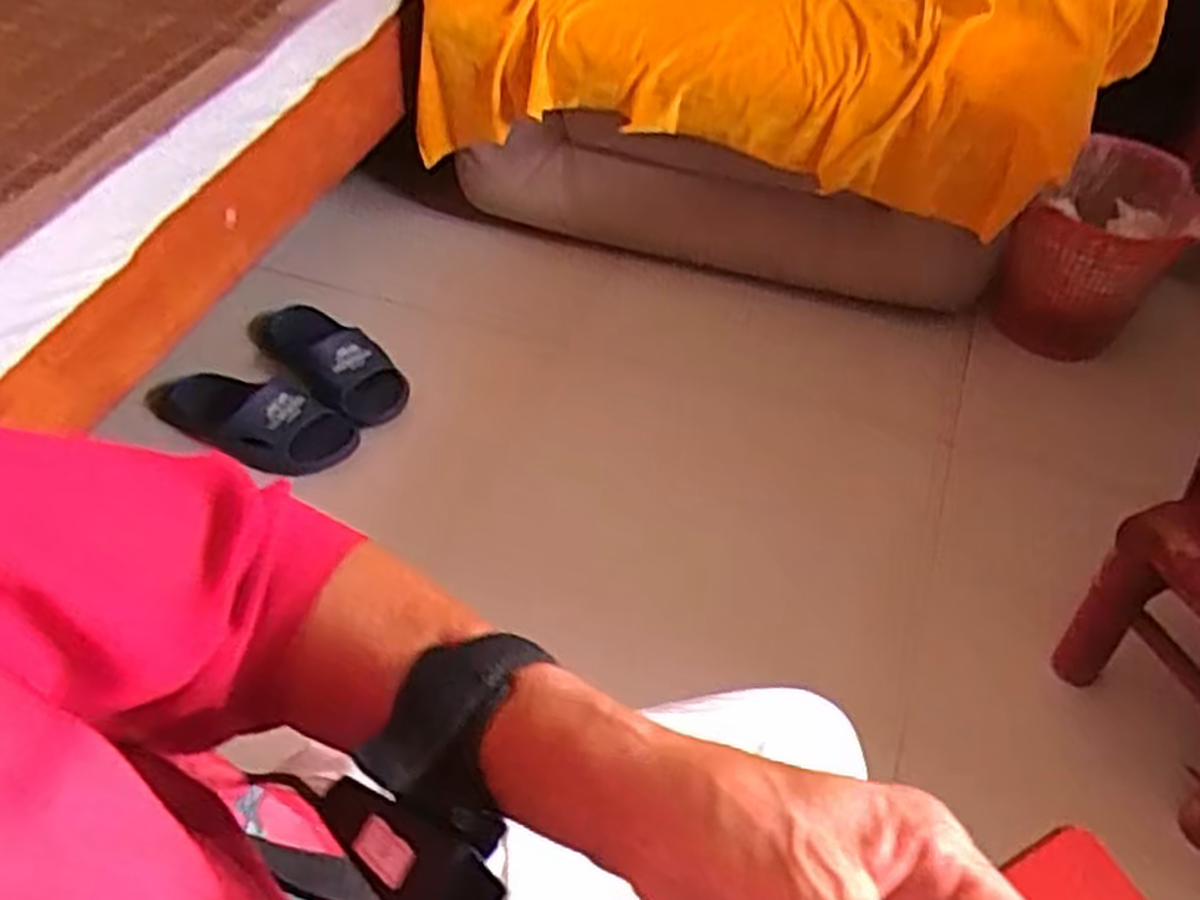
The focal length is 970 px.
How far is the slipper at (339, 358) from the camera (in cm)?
148.8
